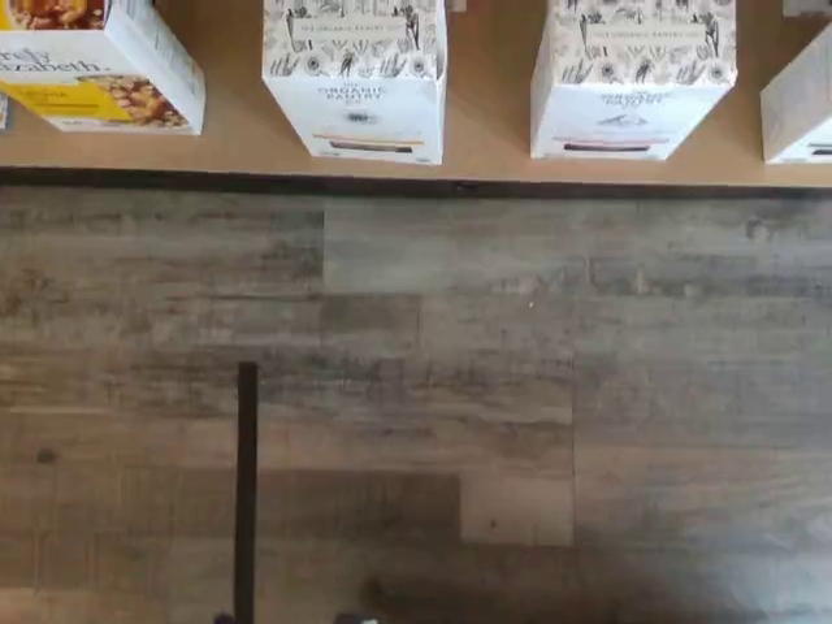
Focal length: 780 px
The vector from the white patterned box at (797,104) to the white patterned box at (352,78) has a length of 35.1 cm.
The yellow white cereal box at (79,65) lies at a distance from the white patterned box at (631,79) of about 39.0 cm.
